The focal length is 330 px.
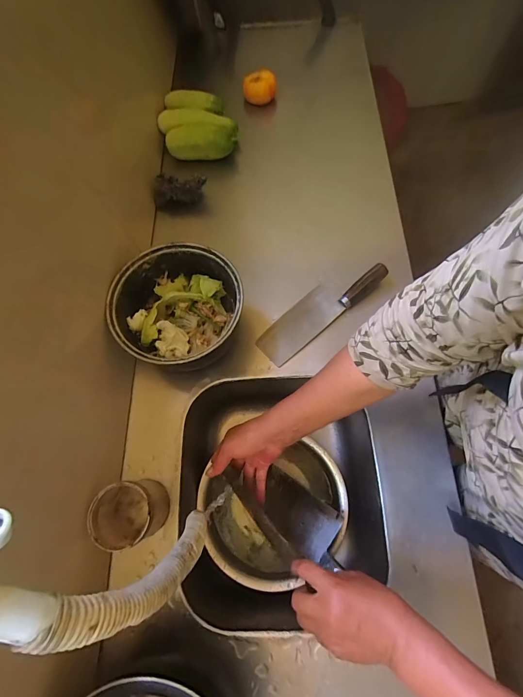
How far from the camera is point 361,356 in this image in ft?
1.221

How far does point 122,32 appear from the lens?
919 mm

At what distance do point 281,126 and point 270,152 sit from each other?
0.202 ft

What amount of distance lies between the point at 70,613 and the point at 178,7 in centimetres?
117.9

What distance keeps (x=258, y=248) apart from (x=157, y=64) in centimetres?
70.9

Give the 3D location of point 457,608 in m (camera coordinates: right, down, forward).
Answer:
(0.286, 0.380, 0.474)

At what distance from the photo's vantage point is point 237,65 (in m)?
0.994

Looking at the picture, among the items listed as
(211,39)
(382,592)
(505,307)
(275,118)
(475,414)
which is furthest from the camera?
(211,39)

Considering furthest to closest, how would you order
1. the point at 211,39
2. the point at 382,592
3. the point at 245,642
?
the point at 211,39 > the point at 245,642 > the point at 382,592

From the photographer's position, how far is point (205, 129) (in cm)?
69.0

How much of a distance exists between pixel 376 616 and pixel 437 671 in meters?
0.061

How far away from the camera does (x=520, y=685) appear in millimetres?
1004

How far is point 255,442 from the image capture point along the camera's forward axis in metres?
0.442

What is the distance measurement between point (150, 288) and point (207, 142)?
13.99 inches

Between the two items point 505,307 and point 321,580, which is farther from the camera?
point 321,580

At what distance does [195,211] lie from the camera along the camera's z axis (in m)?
0.728

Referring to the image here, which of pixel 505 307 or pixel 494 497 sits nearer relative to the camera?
pixel 505 307

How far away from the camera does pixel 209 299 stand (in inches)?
22.54

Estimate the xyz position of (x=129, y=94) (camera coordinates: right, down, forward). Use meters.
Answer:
(-0.451, -0.872, 1.114)

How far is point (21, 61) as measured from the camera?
1041 mm

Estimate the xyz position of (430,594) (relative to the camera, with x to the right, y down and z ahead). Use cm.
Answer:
(25.3, 37.0, 48.8)

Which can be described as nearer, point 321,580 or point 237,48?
point 321,580

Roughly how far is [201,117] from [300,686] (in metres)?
1.009
